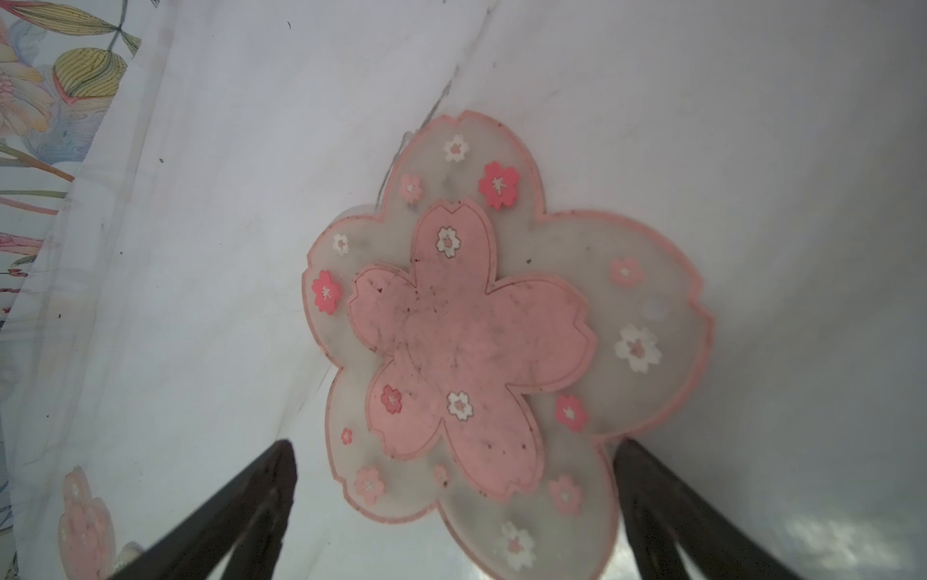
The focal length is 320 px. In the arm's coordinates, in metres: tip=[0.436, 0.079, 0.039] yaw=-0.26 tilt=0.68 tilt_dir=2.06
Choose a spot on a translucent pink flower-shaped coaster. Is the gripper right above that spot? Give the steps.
Translucent pink flower-shaped coaster: at (513, 329)
Spot straight below the gripper: (481, 425)
Gap right in the image ≈ 0.012 m
Gap up in the image ≈ 0.032 m
Image right, in the arm's axes = (cos(yaw), sin(yaw)) = (cos(-0.26), sin(-0.26)) = (0.966, -0.257)
Image up, in the arm's axes = (-sin(yaw), cos(yaw)) = (0.257, 0.966)
Move = gap right * image right + gap up * image up = 0.012 * (0.966, -0.257) + 0.032 * (0.257, 0.966) = (0.020, 0.028) m
Goal = tip + move = (0.436, 0.079) + (0.020, 0.028) = (0.456, 0.107) m
Distance to move = sqrt(0.020^2 + 0.028^2) = 0.034 m
Lined up (within 0.02 m)? 0.034 >= 0.02, so no
